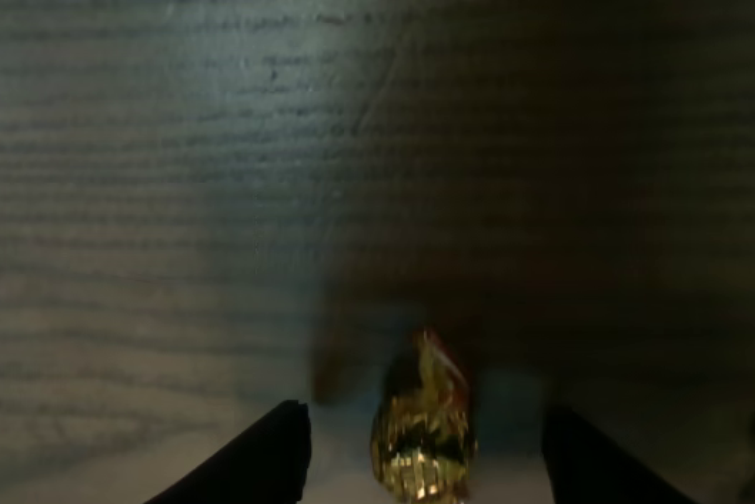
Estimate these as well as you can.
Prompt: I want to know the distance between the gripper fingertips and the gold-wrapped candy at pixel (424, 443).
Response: 1.5 centimeters.

